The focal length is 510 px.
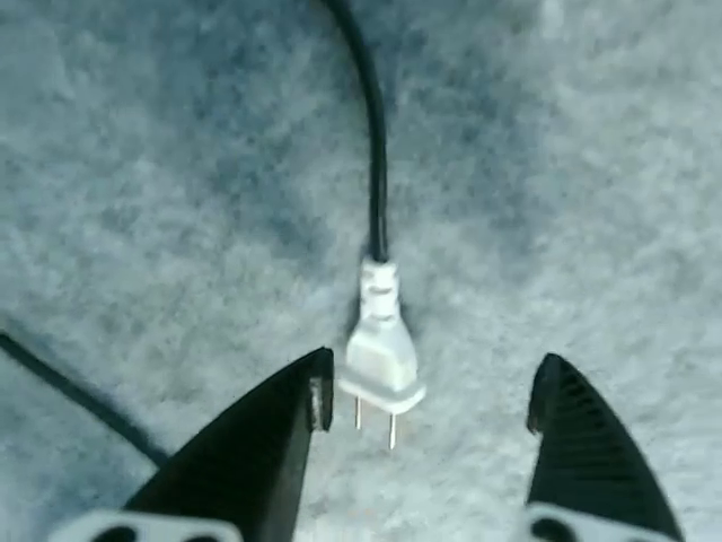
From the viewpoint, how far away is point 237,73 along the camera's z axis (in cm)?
11.2

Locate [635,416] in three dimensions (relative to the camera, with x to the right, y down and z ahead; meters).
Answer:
(0.080, 0.044, 0.156)

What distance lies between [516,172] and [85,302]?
12.1 centimetres

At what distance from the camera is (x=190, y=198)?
0.417 ft

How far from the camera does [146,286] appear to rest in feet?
0.46

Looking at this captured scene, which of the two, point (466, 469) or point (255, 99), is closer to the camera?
point (255, 99)

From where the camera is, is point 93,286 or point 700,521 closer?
point 93,286

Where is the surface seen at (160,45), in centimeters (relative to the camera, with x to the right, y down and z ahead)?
(-4.6, -4.9, 11.0)

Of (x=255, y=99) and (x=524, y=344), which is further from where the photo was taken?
(x=524, y=344)

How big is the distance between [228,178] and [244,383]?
0.213 feet

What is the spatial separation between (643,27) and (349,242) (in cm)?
8.0

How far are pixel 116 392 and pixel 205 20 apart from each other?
0.11 metres

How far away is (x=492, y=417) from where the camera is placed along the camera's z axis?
6.24 inches

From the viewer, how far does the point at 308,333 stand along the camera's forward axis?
5.73 inches

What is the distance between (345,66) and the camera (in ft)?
0.36

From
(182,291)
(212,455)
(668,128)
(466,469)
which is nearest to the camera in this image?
(212,455)

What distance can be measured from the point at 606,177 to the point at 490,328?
0.05 m

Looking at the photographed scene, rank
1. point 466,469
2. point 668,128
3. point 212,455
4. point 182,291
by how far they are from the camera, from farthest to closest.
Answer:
point 466,469 > point 182,291 > point 668,128 > point 212,455

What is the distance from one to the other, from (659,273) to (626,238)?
14 mm

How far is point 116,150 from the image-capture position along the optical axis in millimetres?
122

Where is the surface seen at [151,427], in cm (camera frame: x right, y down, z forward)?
(-7.3, 5.1, 16.6)

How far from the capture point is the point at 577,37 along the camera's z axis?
10.6cm

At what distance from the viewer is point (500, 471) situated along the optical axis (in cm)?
17.0
